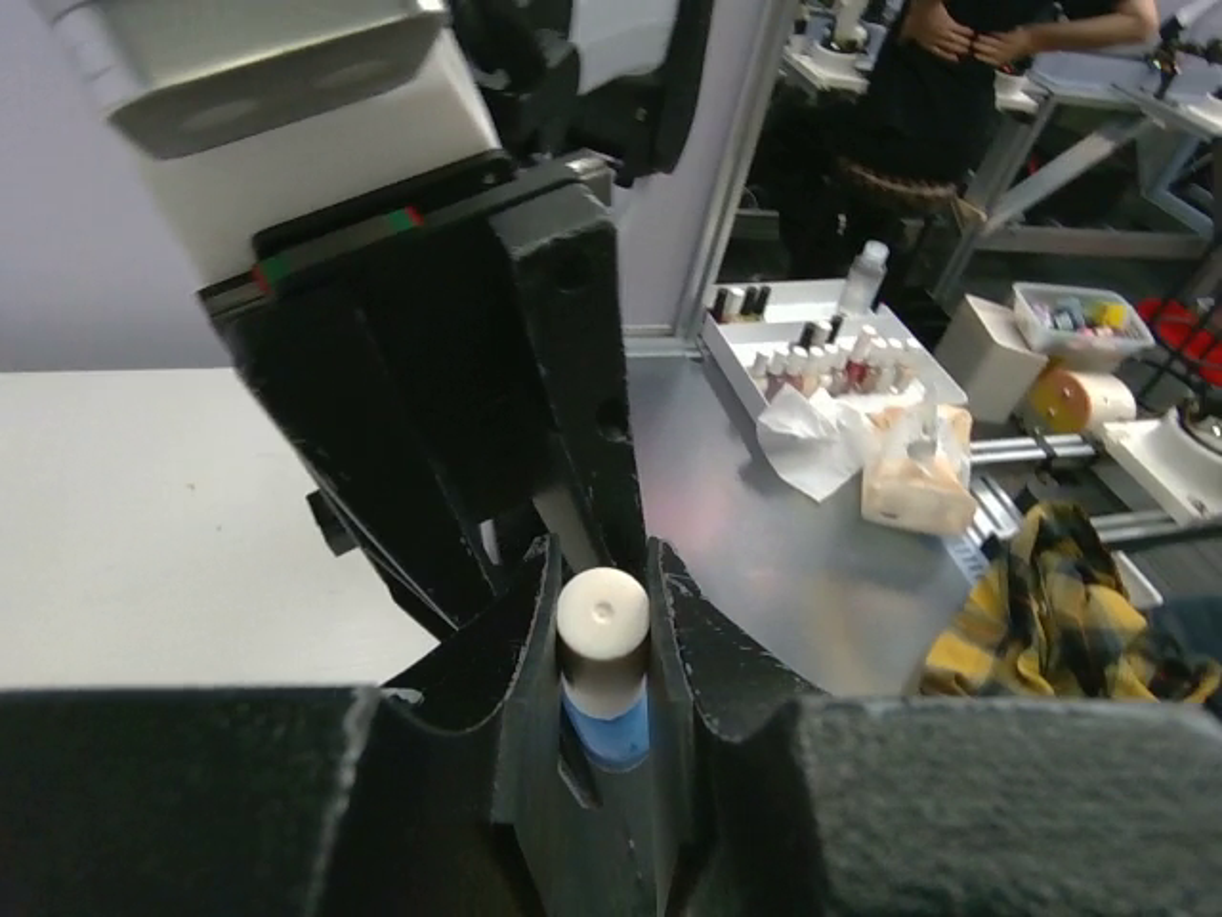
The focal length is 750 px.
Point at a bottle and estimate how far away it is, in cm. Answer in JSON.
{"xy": [867, 272], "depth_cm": 94.5}
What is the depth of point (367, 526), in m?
0.15
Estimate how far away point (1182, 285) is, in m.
2.91
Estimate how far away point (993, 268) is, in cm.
282.2
